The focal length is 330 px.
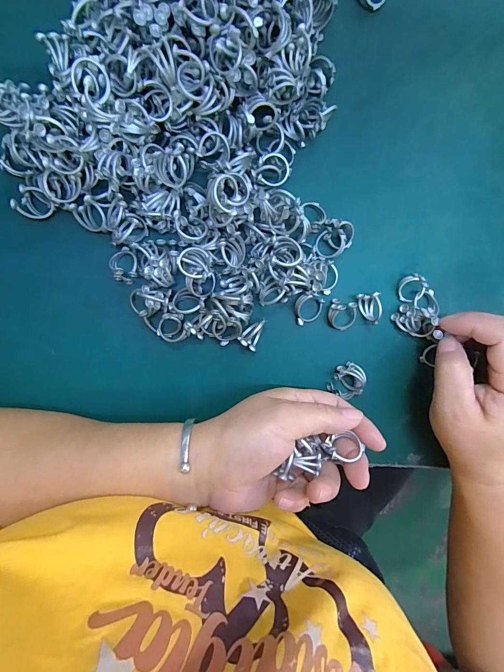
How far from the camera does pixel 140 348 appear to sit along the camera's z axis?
24.6cm

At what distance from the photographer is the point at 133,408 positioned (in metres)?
0.248

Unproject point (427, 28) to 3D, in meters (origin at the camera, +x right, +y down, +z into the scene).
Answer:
(0.131, -0.230, 0.245)

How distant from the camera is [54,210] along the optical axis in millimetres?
223

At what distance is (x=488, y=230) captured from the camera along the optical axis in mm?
265

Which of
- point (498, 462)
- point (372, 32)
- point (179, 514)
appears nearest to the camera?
point (179, 514)

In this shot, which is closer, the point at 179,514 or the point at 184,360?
the point at 179,514

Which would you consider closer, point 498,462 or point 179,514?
point 179,514

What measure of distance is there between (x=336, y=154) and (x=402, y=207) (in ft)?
0.215

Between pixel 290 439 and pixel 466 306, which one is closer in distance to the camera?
pixel 290 439

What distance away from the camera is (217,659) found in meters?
0.136

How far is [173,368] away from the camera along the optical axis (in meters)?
0.246

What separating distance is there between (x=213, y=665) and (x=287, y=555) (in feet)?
0.240

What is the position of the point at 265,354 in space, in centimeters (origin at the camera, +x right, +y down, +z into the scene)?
(1.1, 1.4, 25.3)

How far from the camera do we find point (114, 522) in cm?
16.3

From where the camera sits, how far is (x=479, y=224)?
0.263m

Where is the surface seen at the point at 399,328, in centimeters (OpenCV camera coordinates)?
(11.7, -0.6, 26.0)

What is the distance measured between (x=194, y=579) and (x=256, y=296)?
0.174 metres

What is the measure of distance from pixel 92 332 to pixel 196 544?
0.519 feet

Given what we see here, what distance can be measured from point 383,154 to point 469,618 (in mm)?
355

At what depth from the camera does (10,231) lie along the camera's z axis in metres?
0.221

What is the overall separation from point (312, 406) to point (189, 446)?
79mm

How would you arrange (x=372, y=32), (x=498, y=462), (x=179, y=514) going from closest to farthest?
(x=179, y=514)
(x=498, y=462)
(x=372, y=32)
